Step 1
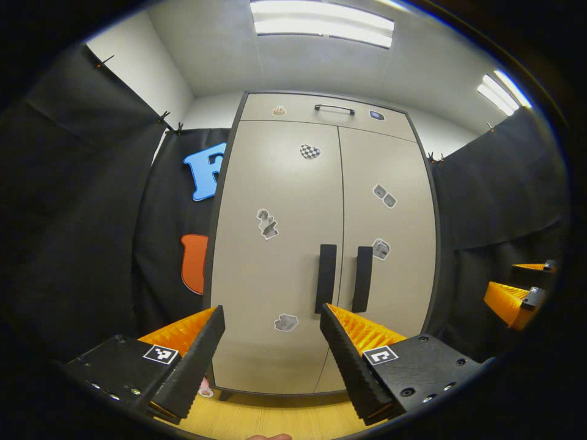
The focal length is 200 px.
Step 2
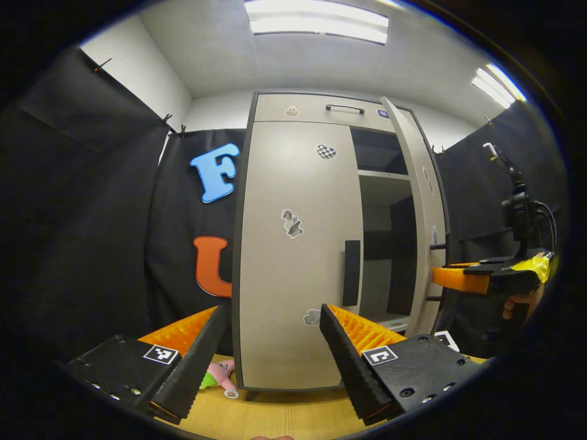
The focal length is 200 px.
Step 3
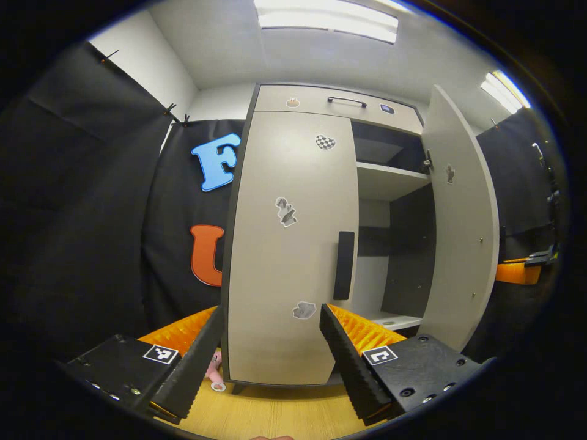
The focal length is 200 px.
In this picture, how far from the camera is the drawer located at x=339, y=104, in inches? Roughly 17.5 inches from the viewpoint.
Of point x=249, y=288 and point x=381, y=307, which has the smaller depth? point x=249, y=288
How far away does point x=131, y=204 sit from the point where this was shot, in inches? Estimated at 23.2 inches.
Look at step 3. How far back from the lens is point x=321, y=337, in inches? Roughly 13.4 inches from the viewpoint.
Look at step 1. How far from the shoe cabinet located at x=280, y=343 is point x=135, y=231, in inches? The distance is about 31.3 inches.
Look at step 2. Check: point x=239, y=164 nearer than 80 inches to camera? Yes.
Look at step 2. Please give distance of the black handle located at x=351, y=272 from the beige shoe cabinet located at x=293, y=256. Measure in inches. About 4.6 inches, straight-line.
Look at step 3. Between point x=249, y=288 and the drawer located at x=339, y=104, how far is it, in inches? 22.2 inches or so.
